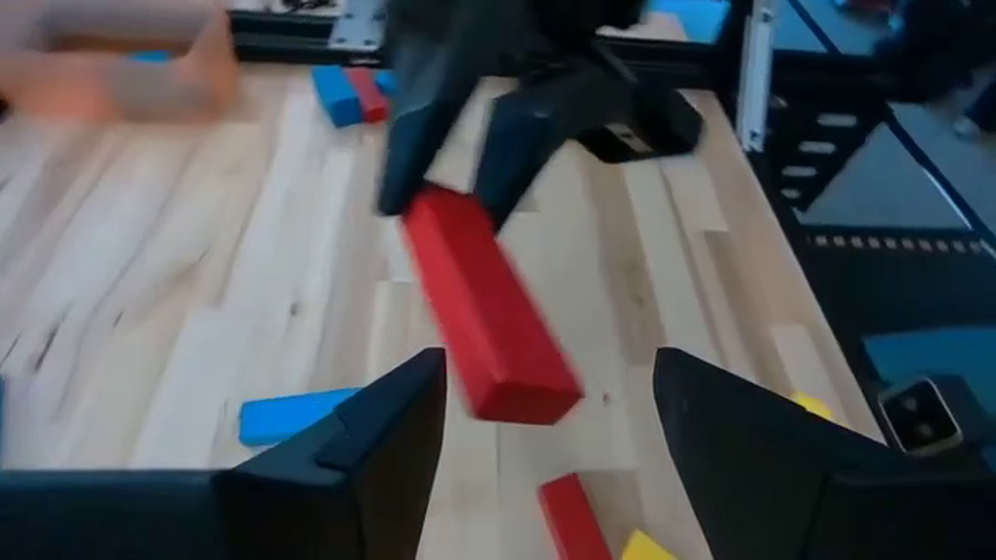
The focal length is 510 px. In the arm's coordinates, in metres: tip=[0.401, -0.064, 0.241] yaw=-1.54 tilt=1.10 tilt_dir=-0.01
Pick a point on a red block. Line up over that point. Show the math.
Red block: at (523, 389)
Going straight down, the gripper lands at: (543, 391)
Gap right in the picture ≈ -0.005 m
Gap up in the picture ≈ 0.000 m
Picture right, in the arm's axes = (cos(yaw), sin(yaw)) = (cos(-1.54), sin(-1.54)) = (0.031, -1.000)
Picture up, in the arm's axes = (-sin(yaw), cos(yaw)) = (1.000, 0.031)
Move = gap right × picture right + gap up × picture up = -0.005 × (0.031, -1.000) + 0.000 × (1.000, 0.031) = (0.000, 0.005) m
New position = tip + move = (0.401, -0.064) + (0.000, 0.005) = (0.401, -0.059) m
Distance to move = √(0.000² + 0.005²) = 0.005 m
Lined up to begin with (within 0.02 m)? 0.005 < 0.02, so yes
